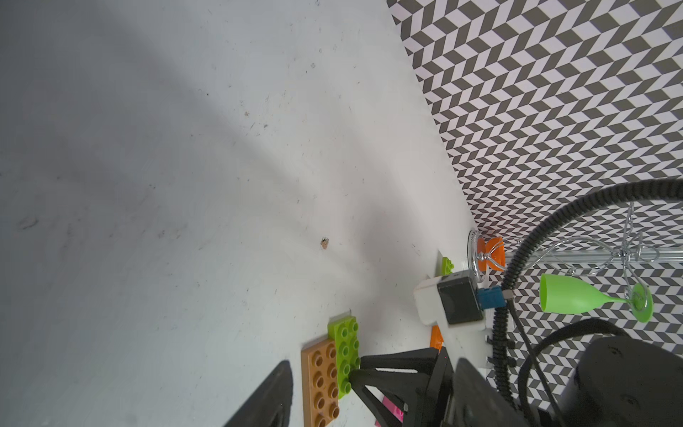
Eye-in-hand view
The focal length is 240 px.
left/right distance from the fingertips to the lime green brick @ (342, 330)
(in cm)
Left by 1.6 centimetres
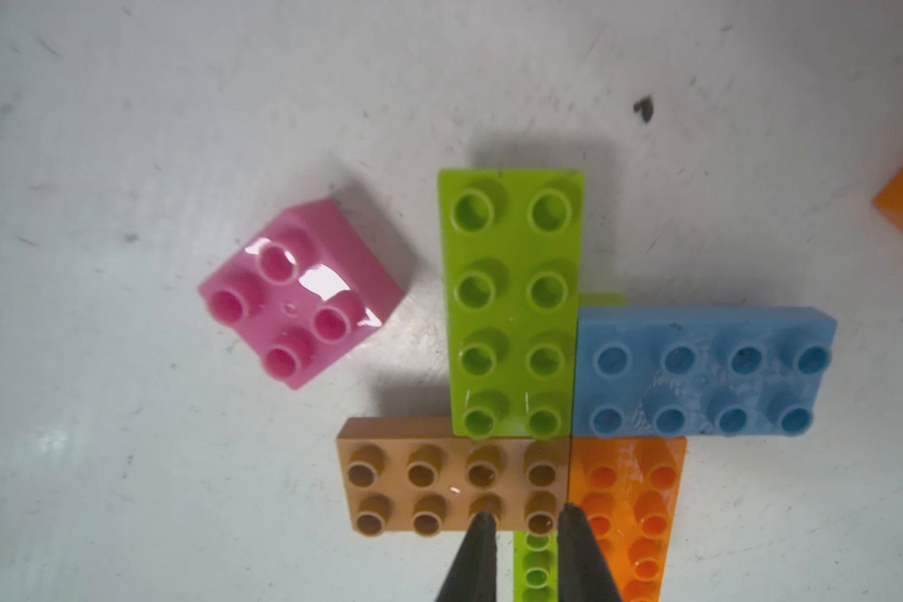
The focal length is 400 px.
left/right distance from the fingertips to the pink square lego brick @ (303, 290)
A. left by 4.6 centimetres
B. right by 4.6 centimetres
A.
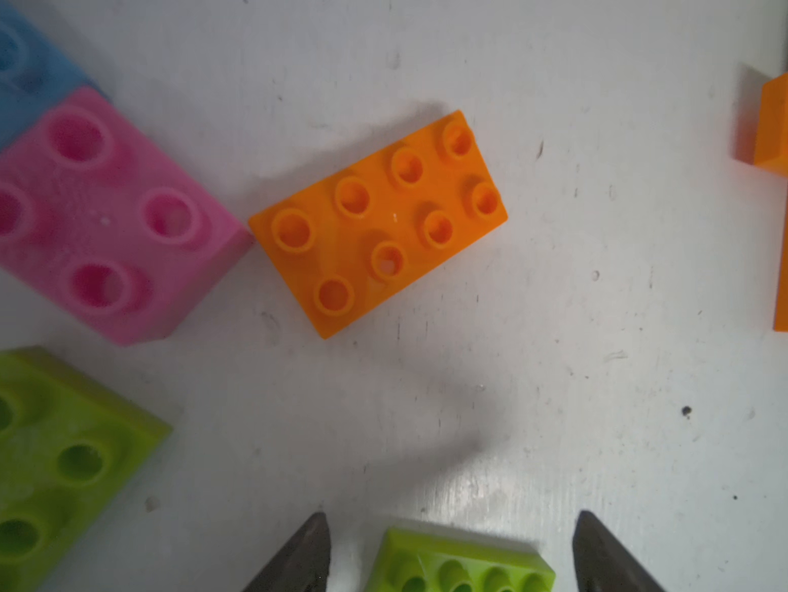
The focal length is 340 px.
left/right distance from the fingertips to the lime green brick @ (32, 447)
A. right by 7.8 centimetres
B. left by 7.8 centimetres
B.
